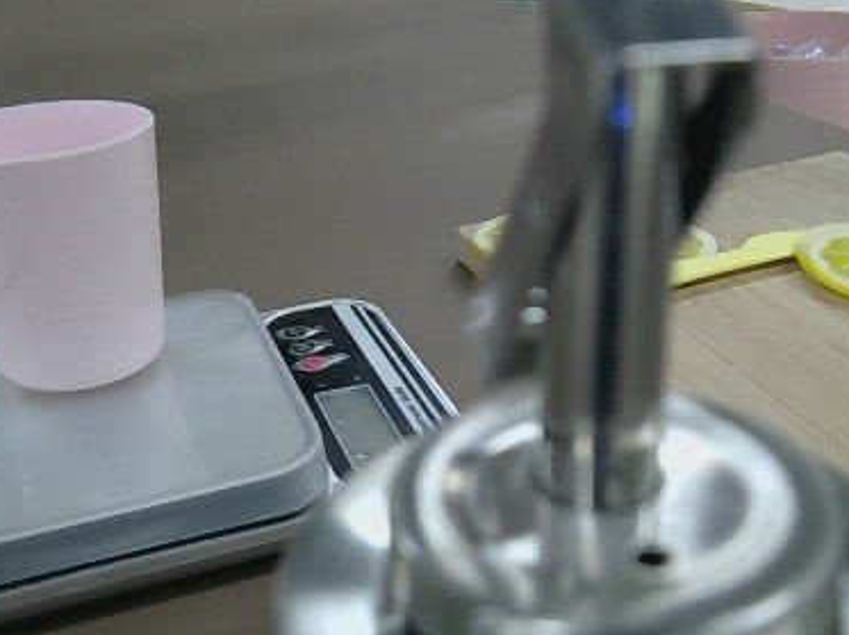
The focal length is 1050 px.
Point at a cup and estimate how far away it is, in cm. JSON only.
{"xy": [42, 190], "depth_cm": 31.1}
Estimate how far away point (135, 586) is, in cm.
32.2
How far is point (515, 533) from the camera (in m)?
0.124
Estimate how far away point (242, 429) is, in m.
0.338
